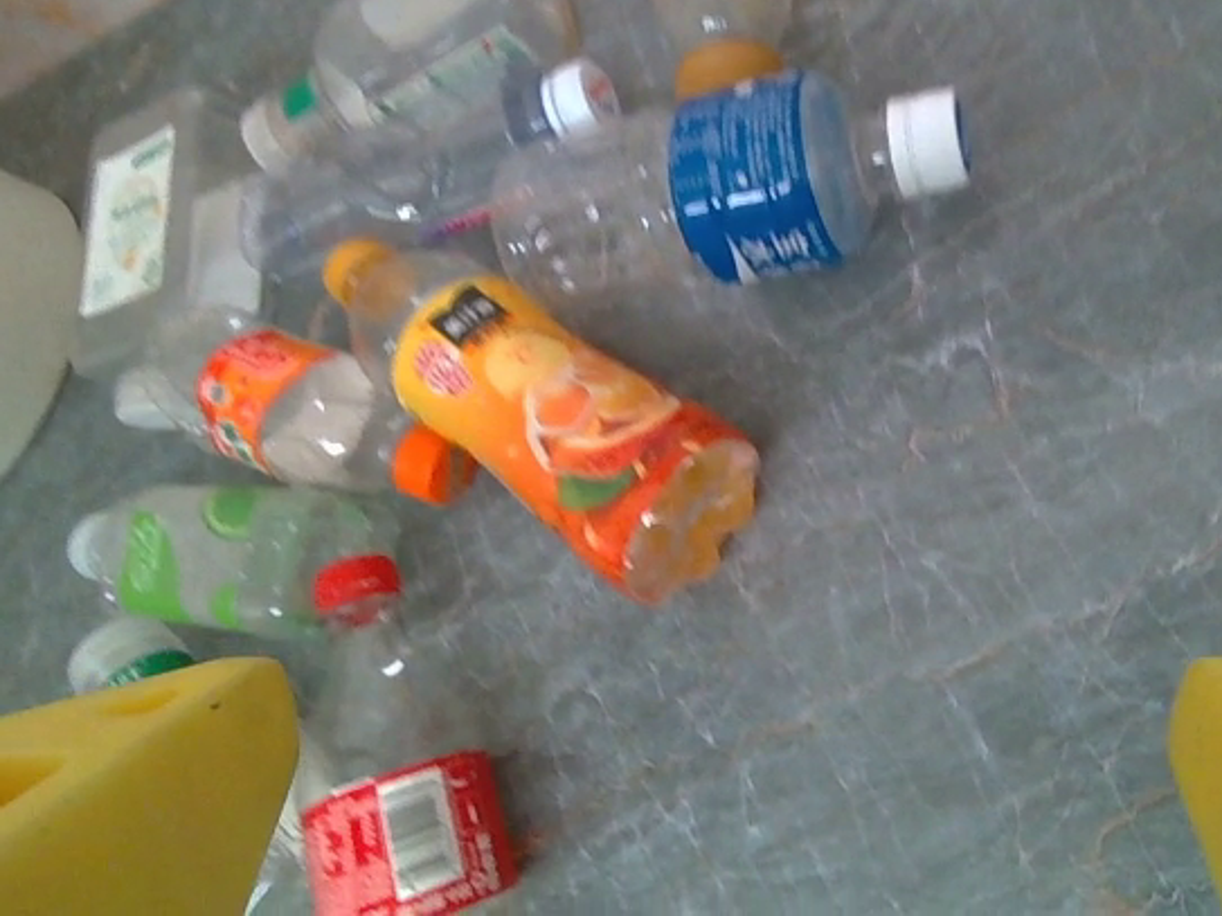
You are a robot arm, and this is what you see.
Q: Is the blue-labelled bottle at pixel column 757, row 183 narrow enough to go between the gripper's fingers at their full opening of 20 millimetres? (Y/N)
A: N.
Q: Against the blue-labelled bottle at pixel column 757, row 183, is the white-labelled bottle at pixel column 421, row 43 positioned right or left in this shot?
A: Left.
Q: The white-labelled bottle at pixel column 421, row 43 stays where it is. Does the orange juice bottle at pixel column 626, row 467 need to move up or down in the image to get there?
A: Up.
